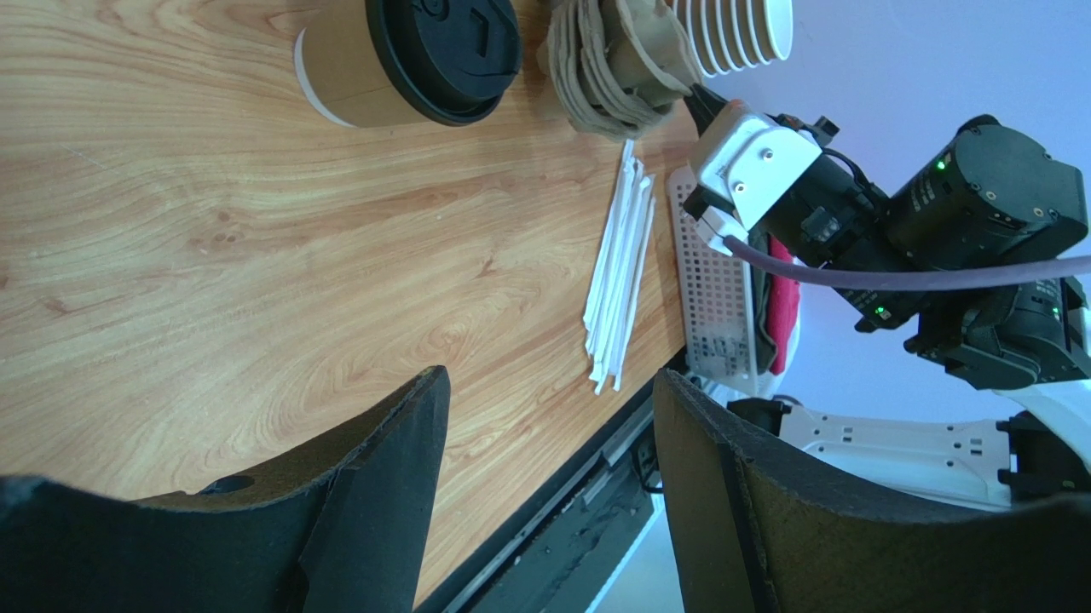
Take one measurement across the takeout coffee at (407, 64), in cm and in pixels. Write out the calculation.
Physical span ≈ 12.7 cm
Opposite edges: (295, 64), (521, 64)
Apparent span = 521 − 295 = 226 px
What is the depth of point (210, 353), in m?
0.273
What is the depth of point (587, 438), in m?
0.560
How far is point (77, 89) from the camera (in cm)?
22.9
